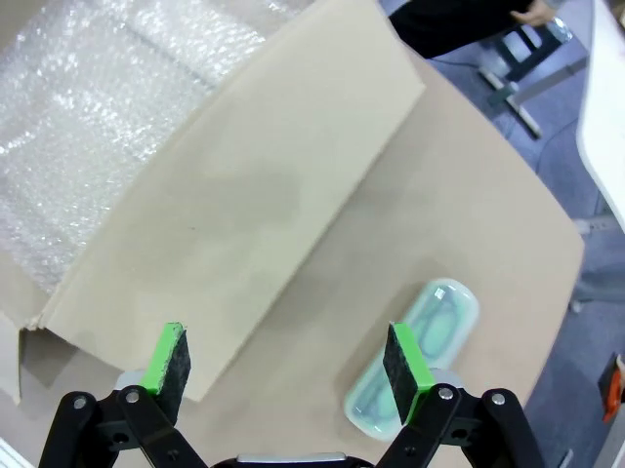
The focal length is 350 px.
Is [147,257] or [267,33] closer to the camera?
[147,257]

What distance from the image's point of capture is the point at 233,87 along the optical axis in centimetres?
19.8

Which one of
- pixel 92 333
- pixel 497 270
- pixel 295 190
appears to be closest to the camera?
pixel 92 333

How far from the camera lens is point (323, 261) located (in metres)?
0.30

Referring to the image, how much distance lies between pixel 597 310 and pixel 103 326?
7.706 feet

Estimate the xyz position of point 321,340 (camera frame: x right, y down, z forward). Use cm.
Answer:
(0.7, 8.6, 29.5)

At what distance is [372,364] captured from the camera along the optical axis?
0.993 feet

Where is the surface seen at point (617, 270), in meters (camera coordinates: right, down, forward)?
(1.359, 0.133, 1.150)

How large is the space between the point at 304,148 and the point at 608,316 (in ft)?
7.92

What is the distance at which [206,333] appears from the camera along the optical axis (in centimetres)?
22.5

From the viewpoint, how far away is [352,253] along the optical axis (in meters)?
0.31

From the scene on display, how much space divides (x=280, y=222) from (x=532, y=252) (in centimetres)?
32.1

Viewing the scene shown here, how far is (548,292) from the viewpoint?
378mm

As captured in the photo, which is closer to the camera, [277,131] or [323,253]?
[277,131]

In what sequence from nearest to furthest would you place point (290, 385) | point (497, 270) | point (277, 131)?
point (277, 131) < point (290, 385) < point (497, 270)

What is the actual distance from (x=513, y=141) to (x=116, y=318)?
1817 millimetres

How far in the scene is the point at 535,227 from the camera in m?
0.38

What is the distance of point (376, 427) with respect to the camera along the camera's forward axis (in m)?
0.28

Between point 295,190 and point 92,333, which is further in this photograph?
point 295,190

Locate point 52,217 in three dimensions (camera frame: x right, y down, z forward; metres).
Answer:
(-0.218, -0.019, 0.238)

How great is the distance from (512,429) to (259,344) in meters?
0.23

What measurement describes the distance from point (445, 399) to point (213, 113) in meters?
0.19

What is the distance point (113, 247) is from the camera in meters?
0.17
